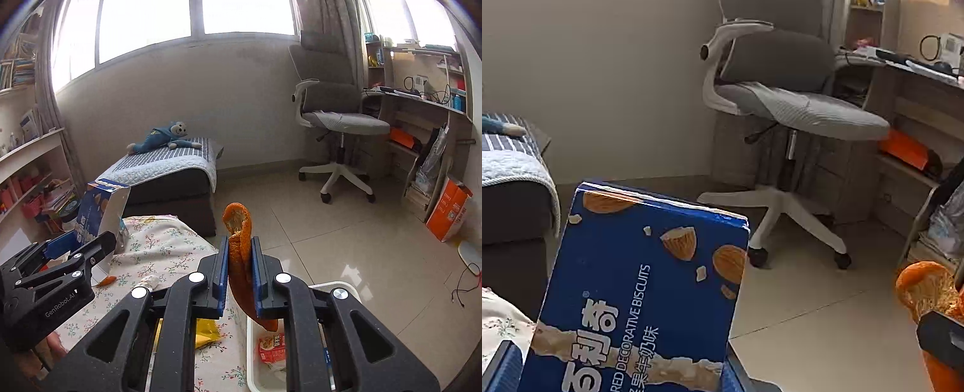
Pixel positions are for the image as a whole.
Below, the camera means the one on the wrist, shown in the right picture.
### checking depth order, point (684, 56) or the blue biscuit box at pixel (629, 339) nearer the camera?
The blue biscuit box at pixel (629, 339), it seems.

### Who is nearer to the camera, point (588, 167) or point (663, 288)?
It looks like point (663, 288) is nearer.

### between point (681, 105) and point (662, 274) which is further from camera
Point (681, 105).

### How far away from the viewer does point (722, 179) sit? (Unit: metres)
The camera is 1.55 meters from point (722, 179).

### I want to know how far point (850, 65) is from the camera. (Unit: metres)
It's about 1.40 meters away.

